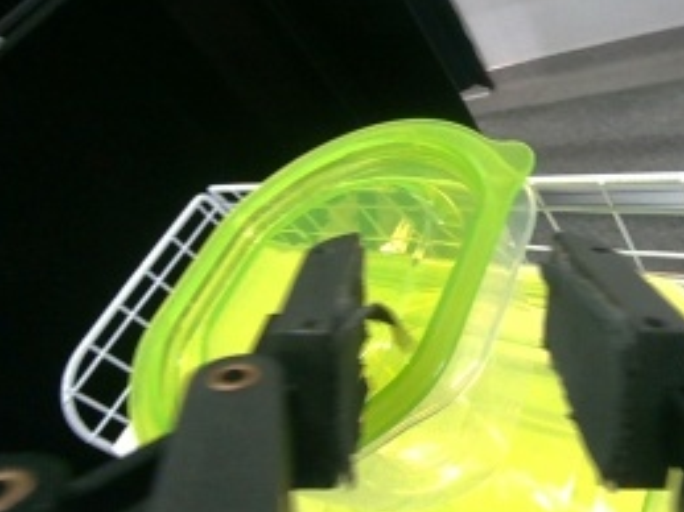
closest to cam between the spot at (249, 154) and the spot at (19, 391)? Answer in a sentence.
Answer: Looking at the spot at (249, 154) and the spot at (19, 391), what sits nearer the lens is the spot at (19, 391).
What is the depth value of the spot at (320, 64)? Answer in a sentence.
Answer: In camera coordinates, the spot at (320, 64) has a depth of 1.46 m.
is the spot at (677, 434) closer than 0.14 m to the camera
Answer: Yes
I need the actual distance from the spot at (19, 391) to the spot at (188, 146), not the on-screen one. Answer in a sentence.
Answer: The estimated distance from the spot at (188, 146) to the spot at (19, 391) is 0.60 m.
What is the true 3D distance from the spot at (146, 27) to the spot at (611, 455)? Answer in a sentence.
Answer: From the spot at (146, 27) to the spot at (611, 455) it is 1.34 m.
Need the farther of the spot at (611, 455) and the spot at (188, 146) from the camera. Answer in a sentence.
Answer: Of the spot at (611, 455) and the spot at (188, 146), the camera is farther from the spot at (188, 146).
